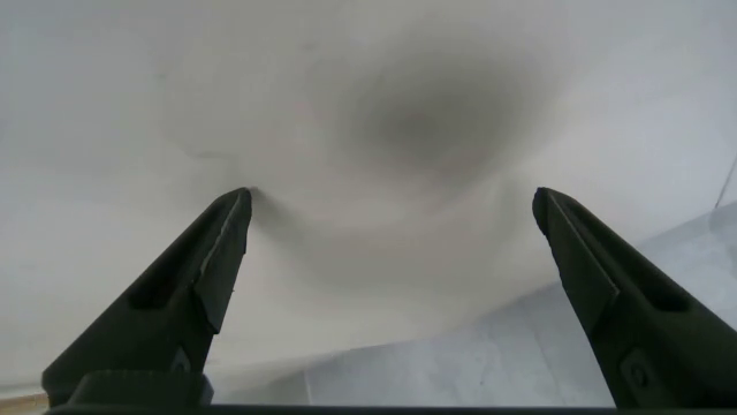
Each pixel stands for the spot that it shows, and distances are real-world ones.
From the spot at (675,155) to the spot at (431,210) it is 14 centimetres.
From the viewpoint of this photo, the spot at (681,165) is 21 centimetres away.
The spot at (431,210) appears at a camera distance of 19 centimetres.
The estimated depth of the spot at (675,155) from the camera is 20 centimetres.
